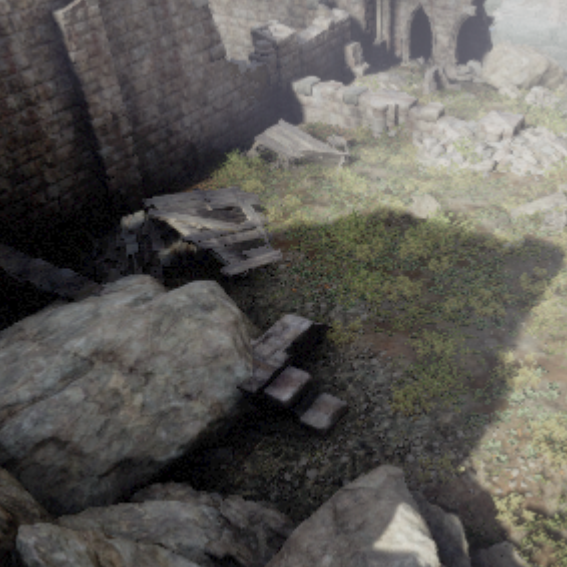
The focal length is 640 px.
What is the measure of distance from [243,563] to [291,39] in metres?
21.9

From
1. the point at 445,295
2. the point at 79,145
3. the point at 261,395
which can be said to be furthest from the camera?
the point at 79,145

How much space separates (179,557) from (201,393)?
4.06 meters

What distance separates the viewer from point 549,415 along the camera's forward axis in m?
12.1

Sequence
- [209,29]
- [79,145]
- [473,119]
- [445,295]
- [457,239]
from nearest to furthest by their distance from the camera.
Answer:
1. [445,295]
2. [457,239]
3. [79,145]
4. [209,29]
5. [473,119]

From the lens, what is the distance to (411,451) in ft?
39.5

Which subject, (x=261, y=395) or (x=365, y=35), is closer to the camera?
(x=261, y=395)

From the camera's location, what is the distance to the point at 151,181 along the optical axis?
75.6ft

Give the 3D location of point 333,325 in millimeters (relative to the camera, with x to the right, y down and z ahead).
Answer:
(1279, 1005, 15338)

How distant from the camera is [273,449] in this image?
12.6 meters

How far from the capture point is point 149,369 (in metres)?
13.1

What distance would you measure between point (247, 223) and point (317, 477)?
31.6ft

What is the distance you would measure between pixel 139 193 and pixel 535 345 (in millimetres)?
14007

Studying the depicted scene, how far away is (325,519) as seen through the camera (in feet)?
31.6

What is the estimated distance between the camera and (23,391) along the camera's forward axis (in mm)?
12981

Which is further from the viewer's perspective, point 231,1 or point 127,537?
point 231,1

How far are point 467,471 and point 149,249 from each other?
36.7 ft

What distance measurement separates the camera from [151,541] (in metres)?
9.79

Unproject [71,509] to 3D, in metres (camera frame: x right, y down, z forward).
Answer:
(-3.60, 3.93, 11.73)

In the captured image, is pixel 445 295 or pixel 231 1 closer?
pixel 445 295

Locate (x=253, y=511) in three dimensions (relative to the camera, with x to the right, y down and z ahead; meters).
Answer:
(-0.43, 3.73, 10.67)

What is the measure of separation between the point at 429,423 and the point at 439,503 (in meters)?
1.86

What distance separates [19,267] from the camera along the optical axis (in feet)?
57.5
